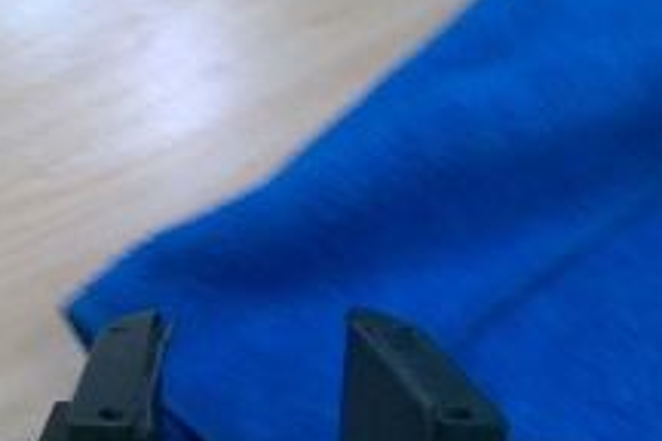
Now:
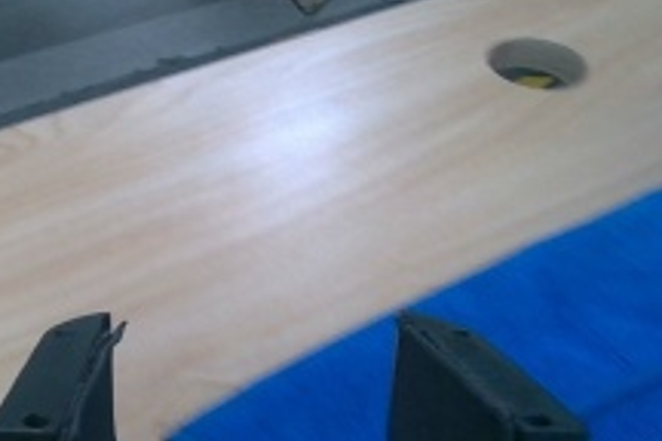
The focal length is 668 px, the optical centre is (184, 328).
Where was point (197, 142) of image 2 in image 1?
out of view
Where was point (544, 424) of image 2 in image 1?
on the gripper
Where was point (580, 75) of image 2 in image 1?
out of view
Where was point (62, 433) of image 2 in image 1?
on the gripper
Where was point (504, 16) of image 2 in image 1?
out of view
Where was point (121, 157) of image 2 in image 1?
out of view
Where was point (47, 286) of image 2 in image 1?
out of view
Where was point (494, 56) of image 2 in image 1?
out of view
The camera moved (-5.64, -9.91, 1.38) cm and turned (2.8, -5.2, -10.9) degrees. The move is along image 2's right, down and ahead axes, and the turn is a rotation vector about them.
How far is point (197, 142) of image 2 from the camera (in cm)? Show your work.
Same point in image 1: out of view, so can't triangulate
Estimated depth ≈ 31.3 cm
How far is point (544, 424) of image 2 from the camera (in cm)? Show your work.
Same point in image 1: it moves with the camera, so can't triangulate
Estimated depth ≈ 7.2 cm
